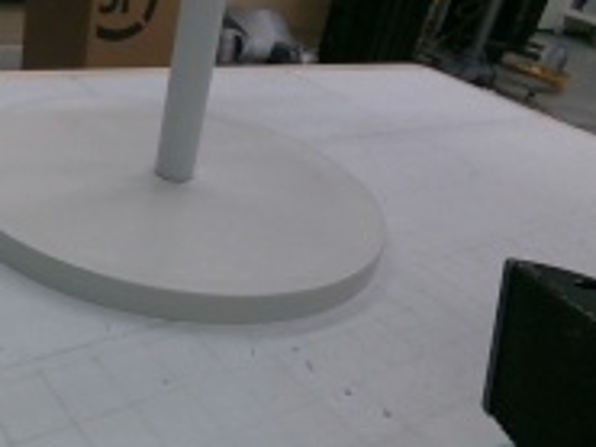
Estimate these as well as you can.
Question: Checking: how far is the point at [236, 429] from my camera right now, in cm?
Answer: Approximately 21.1 centimetres.

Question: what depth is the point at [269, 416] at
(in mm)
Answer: 221 millimetres from the camera.

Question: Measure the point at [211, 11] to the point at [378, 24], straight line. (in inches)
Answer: My estimate is 53.0 inches.

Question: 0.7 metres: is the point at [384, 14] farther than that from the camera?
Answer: yep

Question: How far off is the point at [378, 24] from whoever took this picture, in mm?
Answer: It's about 1584 millimetres away.

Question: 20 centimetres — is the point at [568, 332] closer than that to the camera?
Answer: yep

